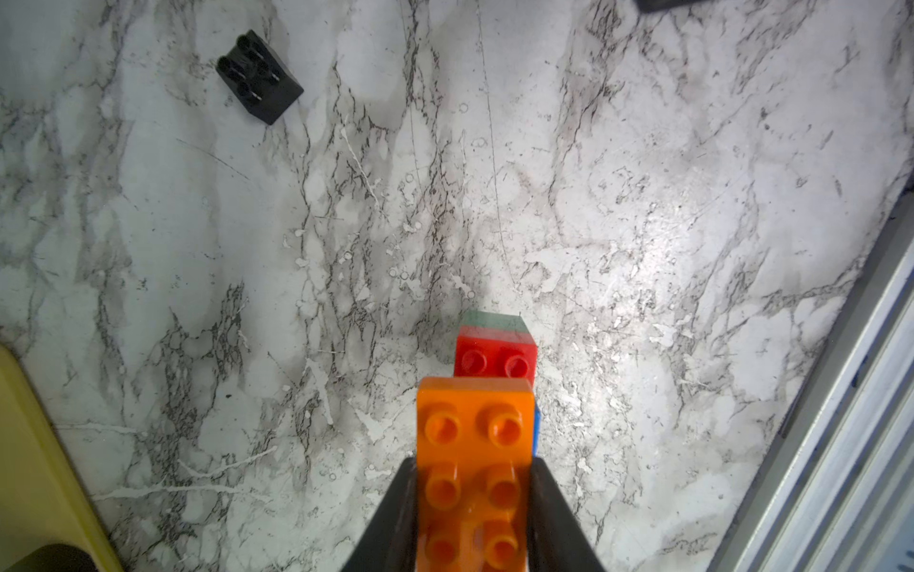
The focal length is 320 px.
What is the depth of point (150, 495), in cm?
23.0
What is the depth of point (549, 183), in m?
0.201
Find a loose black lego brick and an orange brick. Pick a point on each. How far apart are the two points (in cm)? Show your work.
Loose black lego brick: pixel (259, 77), depth ≈ 18.0 cm
Orange brick: pixel (476, 435), depth ≈ 7.9 cm
Offset across the image ≈ 18.9 cm
Depth offset = 18.0 - 7.9 = 10.1 cm
Straight-line distance = sqrt(offset across the image^2 + depth offset^2) = sqrt(18.9^2 + 10.1^2) = 21.4 cm
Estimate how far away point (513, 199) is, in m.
0.202
